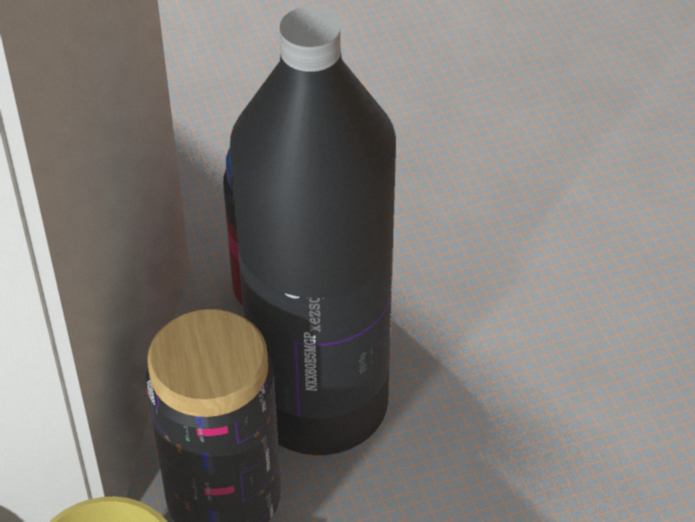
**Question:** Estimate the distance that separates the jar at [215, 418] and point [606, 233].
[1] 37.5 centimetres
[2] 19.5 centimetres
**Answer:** 1

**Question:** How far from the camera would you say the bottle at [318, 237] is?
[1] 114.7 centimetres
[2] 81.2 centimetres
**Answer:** 2

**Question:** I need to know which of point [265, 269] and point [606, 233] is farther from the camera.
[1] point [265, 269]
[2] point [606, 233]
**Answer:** 2

